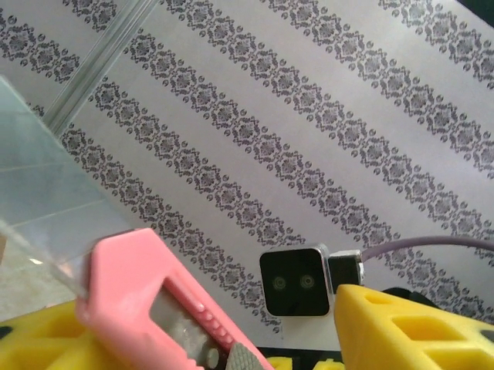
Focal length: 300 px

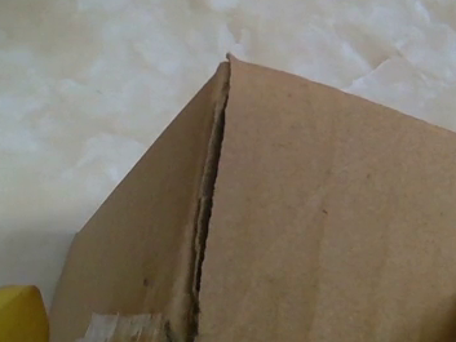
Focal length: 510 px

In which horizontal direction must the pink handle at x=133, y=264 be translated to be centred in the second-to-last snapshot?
right
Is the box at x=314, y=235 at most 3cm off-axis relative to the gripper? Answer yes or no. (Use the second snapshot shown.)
yes
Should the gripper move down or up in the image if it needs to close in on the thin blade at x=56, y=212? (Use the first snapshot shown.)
up
